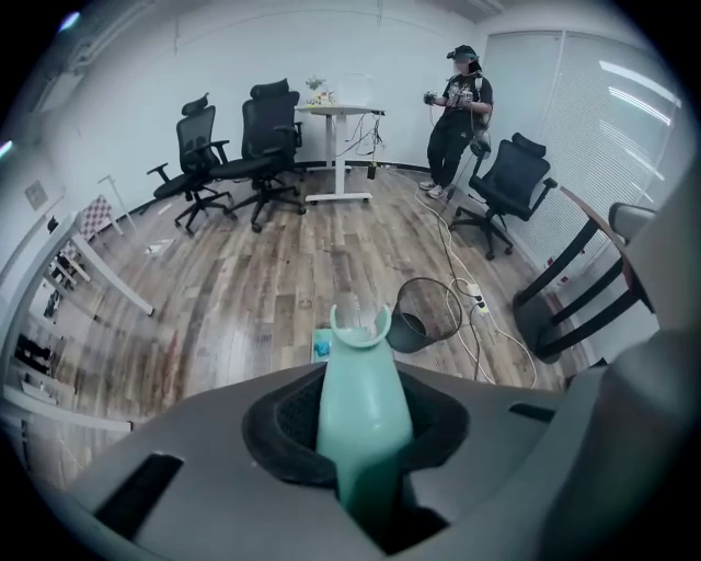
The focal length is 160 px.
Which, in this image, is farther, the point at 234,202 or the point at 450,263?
the point at 234,202

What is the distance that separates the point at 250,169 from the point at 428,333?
135.8 centimetres

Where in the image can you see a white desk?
[334, 119]

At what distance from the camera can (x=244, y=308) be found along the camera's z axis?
75.2 centimetres

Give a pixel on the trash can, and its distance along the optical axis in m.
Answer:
[425, 313], 0.698 m

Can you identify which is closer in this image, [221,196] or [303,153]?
[221,196]

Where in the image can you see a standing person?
(459,116)

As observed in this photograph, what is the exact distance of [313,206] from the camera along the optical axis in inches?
53.20

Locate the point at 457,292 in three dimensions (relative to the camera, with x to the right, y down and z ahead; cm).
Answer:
(63.1, 6.5, 88.2)

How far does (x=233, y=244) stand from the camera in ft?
3.37

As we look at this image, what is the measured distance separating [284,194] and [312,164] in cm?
102.2

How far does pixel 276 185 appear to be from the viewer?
1648mm

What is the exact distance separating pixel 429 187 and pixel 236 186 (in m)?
2.44

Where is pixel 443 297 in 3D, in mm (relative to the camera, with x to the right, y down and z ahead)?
(357, 64, 592)

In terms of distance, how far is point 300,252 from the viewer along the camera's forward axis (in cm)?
99.7

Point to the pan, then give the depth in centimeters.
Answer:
(321, 345), 66.8 centimeters

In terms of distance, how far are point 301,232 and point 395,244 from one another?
662 mm

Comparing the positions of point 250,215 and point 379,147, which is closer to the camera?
point 250,215

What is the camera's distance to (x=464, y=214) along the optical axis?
1480 millimetres

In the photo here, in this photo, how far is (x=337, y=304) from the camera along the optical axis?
799 millimetres

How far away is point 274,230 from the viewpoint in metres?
1.12
